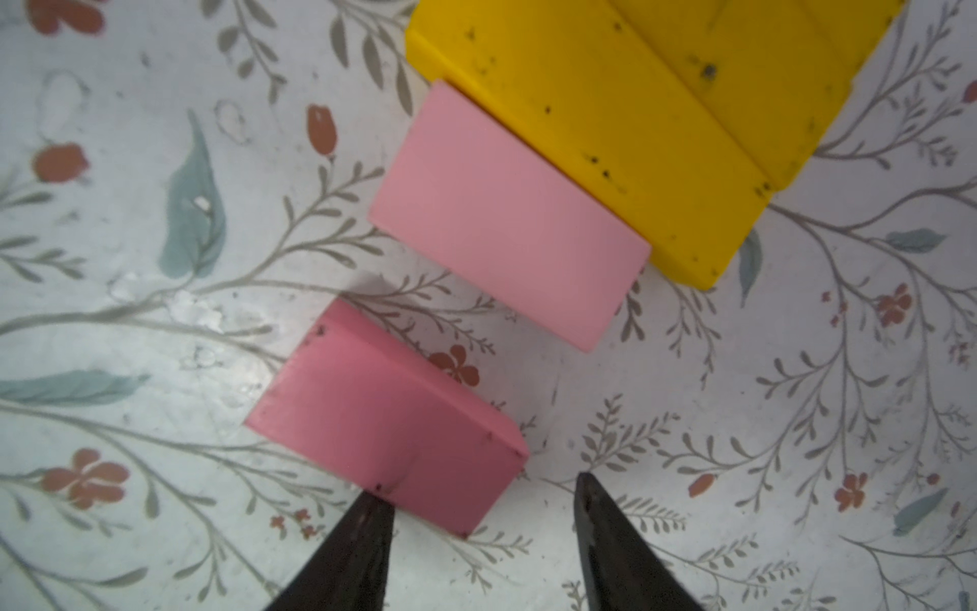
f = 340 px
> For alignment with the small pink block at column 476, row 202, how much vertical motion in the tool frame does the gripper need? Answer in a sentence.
To line the gripper up with the small pink block at column 476, row 202 in its own frame, it must move 73 mm up.
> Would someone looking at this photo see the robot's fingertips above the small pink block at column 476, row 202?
No.
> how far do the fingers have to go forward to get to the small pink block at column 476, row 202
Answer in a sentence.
The small pink block at column 476, row 202 lies ahead of the gripper tips, along the gripper axis, by 9 mm.
